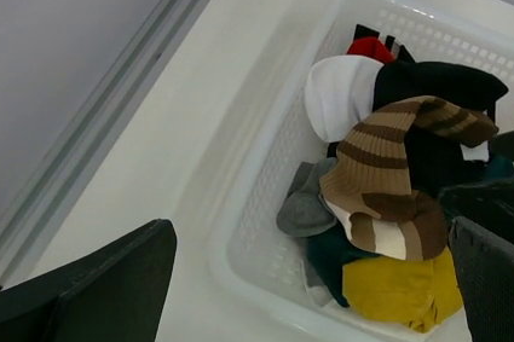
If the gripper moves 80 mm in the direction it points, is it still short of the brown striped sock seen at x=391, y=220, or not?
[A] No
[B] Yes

[B] Yes

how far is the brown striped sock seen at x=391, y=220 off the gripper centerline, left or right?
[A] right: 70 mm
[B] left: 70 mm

[A] right: 70 mm

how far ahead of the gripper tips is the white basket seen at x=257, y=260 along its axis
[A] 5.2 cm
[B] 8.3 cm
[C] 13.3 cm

[C] 13.3 cm

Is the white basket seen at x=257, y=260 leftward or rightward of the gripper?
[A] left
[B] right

[A] left

